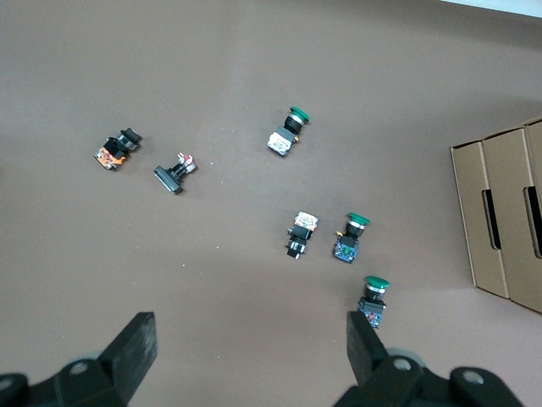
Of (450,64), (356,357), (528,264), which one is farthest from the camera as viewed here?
(450,64)

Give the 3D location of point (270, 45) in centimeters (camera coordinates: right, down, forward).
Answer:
(-0.4, -27.6, 56.5)

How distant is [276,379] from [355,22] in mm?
629

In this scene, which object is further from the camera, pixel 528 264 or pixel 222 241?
pixel 222 241

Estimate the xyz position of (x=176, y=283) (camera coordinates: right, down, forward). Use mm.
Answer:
(-168, 137, 570)

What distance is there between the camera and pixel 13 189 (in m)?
0.58

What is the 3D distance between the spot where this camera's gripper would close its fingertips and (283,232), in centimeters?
40.0

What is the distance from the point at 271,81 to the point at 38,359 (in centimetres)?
64.1

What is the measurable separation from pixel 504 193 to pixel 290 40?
0.41 meters

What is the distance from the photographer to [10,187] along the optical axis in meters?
0.58

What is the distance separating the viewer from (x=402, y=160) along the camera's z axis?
55.5 cm

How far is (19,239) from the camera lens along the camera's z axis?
0.58 metres

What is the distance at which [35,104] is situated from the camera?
582 millimetres

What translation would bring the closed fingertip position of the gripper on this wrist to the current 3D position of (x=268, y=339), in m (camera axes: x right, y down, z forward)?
(0.002, 0.172, 0.400)

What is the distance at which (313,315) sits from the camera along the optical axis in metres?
0.56

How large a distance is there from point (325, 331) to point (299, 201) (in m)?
0.23

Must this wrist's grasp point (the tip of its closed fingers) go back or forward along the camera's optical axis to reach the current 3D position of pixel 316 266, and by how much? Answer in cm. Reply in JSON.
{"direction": "forward", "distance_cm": 39.6}

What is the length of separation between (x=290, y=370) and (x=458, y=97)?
54.6 centimetres

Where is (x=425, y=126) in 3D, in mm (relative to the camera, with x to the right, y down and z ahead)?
(259, -133, 553)

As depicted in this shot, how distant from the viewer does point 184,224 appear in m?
0.57

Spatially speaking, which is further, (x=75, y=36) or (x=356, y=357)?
(x=75, y=36)

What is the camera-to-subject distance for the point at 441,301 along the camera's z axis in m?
0.55

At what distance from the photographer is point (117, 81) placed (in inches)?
22.66

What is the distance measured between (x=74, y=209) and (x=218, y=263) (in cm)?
27.5

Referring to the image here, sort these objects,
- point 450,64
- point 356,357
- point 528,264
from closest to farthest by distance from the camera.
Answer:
point 356,357
point 528,264
point 450,64

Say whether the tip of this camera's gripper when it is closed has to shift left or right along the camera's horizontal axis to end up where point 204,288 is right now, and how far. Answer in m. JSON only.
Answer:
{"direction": "left", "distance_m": 0.108}

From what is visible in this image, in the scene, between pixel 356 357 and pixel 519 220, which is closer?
pixel 356 357
